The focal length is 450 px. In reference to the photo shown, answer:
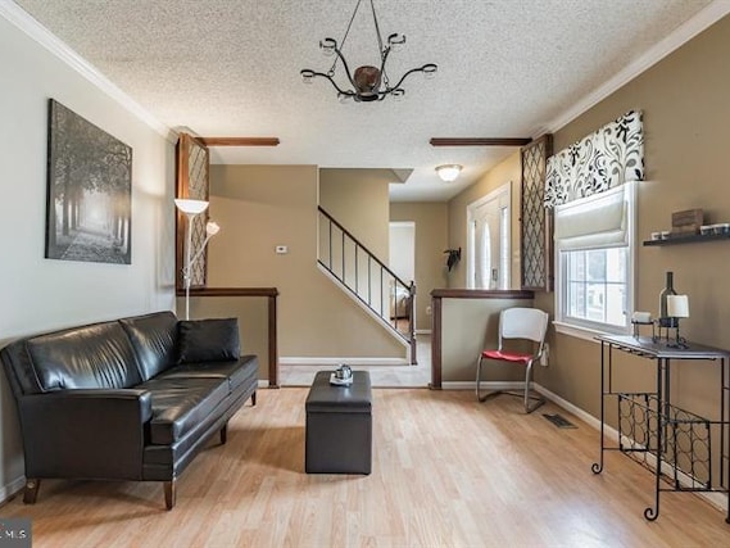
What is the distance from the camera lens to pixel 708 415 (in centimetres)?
253

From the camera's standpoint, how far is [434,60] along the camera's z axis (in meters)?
3.03

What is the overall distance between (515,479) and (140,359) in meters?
2.63

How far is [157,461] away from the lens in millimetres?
2259

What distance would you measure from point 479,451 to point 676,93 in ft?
8.48

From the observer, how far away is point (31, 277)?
2571mm

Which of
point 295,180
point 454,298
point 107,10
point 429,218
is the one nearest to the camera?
point 107,10

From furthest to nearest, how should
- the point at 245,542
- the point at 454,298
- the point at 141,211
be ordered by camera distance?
1. the point at 454,298
2. the point at 141,211
3. the point at 245,542

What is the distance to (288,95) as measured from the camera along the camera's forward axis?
359cm

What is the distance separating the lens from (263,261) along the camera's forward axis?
5.93 m

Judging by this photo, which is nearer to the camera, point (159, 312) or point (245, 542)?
point (245, 542)

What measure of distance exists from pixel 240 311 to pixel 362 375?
193cm

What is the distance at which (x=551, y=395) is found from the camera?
14.6 ft

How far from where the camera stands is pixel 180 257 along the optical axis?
4656mm

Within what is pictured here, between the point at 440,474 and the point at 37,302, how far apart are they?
8.59ft

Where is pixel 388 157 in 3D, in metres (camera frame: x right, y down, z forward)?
(0.27, -1.39, 5.40)

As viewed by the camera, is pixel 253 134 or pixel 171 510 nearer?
pixel 171 510

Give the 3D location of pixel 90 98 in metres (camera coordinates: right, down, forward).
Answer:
(-1.95, -1.25, 3.17)

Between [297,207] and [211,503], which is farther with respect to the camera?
[297,207]

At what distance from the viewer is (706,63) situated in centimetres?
255

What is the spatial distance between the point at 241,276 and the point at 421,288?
4437 millimetres

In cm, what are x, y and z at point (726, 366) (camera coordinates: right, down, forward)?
(188, 48, 242)

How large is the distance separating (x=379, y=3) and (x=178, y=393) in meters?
2.49
